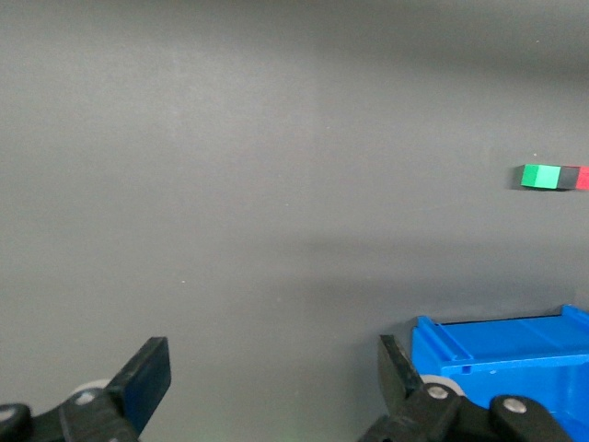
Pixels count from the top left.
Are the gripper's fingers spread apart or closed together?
The gripper's fingers are spread apart.
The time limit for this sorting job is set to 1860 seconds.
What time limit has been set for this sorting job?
The time limit for this job is 1860 seconds.
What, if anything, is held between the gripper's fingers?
Nothing.
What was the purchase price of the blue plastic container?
Cannot be determined from the photo.
How far back from the lens is the black cube at (x=571, y=178)? Report lengths in millimeters. Digits only.
579
How far away from the viewer does the point at (x=310, y=252) sit? Report lengths in millimeters. Digits only.
590
